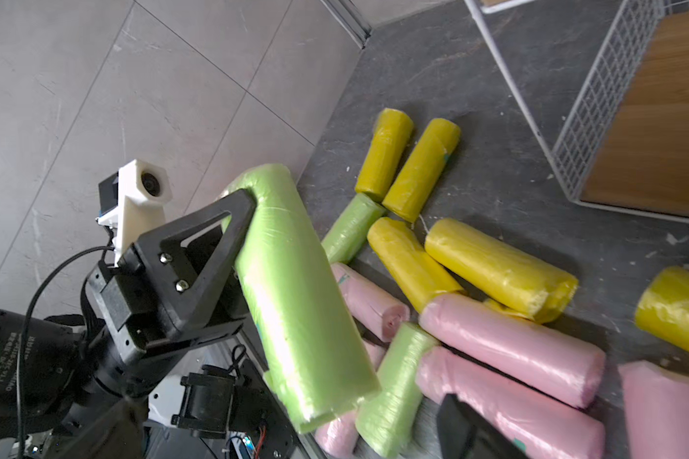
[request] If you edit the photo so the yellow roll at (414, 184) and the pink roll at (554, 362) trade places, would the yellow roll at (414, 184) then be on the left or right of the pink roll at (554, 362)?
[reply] right
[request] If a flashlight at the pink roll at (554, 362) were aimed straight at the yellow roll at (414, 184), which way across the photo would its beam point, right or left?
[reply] left
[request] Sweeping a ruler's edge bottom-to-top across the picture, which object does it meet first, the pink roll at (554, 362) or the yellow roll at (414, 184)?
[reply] the pink roll
